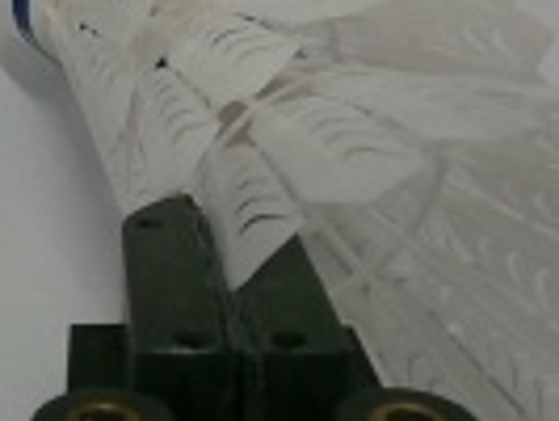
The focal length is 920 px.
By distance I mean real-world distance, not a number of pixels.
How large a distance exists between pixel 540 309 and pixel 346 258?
24mm

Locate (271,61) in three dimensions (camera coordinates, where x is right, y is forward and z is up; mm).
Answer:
(-1, 103, 17)

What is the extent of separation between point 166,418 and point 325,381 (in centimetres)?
1.5

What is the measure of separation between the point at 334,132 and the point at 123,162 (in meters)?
0.033

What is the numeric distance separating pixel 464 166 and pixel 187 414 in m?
0.048

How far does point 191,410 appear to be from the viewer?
0.078 meters

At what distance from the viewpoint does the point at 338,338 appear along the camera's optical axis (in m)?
0.081

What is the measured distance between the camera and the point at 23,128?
0.170 metres

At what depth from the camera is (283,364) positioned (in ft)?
0.256

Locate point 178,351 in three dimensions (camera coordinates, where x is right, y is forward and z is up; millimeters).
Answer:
(-9, 78, -12)

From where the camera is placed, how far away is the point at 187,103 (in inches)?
4.31

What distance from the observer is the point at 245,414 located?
0.261ft

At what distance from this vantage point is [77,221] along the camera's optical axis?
156mm

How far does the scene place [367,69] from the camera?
0.109 meters

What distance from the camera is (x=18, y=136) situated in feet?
0.554

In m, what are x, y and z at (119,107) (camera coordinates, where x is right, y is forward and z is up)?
(-0.022, 0.124, 0.014)
